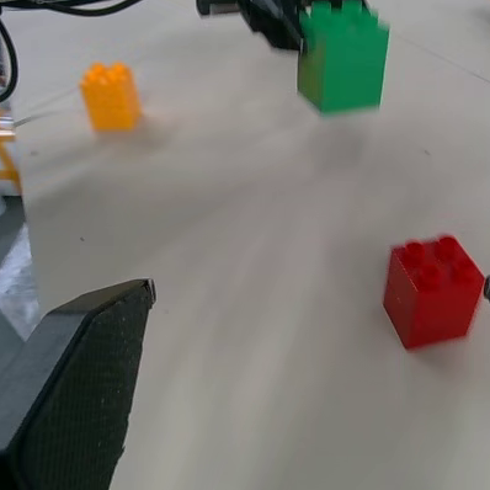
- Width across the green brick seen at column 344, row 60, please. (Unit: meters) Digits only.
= 0.049
